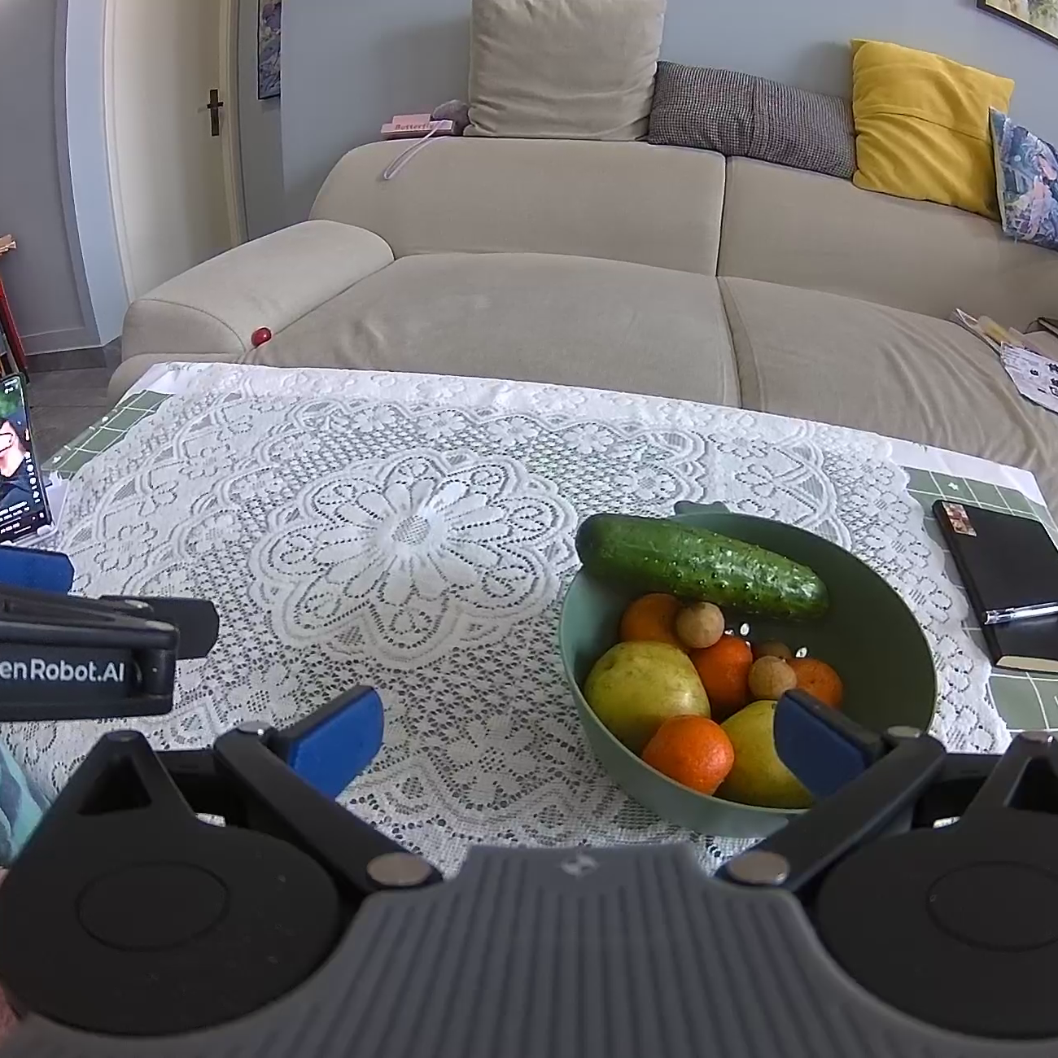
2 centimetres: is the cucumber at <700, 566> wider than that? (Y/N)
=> Y
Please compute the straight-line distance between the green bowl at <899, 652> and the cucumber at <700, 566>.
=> 12.6 centimetres
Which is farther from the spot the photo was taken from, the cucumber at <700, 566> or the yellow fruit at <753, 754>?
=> The cucumber
